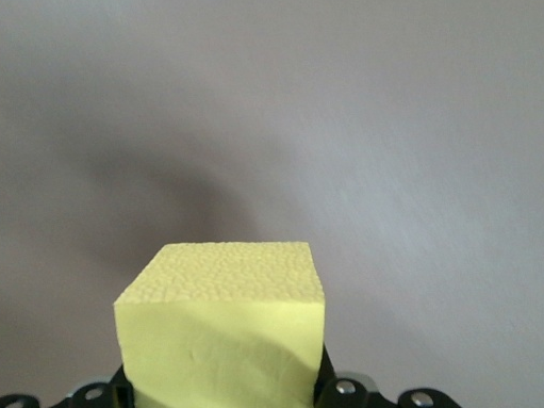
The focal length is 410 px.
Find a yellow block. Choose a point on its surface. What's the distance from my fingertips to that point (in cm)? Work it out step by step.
Where the fingertips would meet: at (232, 346), depth ≈ 16.4 cm
Yellow block: at (219, 320), depth ≈ 11.1 cm
Forward = object depth - fingertip depth = 11.1 - 16.4 = -5.3 cm
Right of the fingertips ≈ 0.0 cm
Down from the fingertips ≈ -2.7 cm
Distance = sqrt(forward^2 + right^2 + down^2) = sqrt((-5.3)^2 + 0.0^2 + (-2.7)^2) = 5.9 cm
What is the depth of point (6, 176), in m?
0.27
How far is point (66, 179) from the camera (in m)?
0.27
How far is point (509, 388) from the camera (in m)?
0.28
